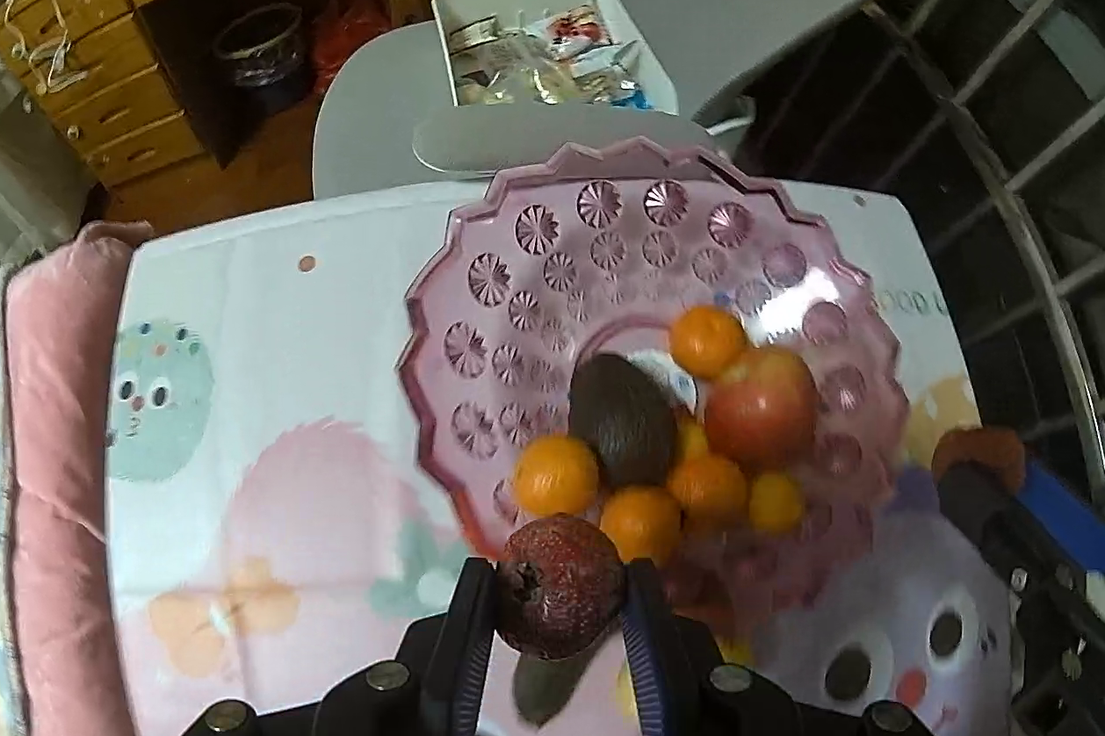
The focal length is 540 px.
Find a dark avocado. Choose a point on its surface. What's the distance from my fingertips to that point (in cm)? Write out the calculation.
Where the fingertips would meet: at (548, 582), depth ≈ 13.1 cm
Dark avocado: at (623, 417), depth ≈ 25.7 cm
Ahead = object depth − fingertip depth = 25.7 − 13.1 = 12.6 cm
Right of the fingertips ≈ 3.5 cm
Down from the fingertips ≈ -4.6 cm
Total distance = √(ahead² + right² + down²) = √(12.6² + 3.5² + (-4.6)²) = 13.9 cm
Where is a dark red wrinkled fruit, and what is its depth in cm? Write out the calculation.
Location: (559, 572)
Edges: (559, 659), (561, 515)
Span in the image = √((561 − 559)² + (659 − 515)²) = 144 px
True span ≈ 3.2 cm
Depth = focal length × true span ÷ span in the image = 540 × 3.2 ÷ 144 = 12.0 cm
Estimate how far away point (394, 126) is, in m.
0.577
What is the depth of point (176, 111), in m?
0.797
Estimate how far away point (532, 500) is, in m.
0.240
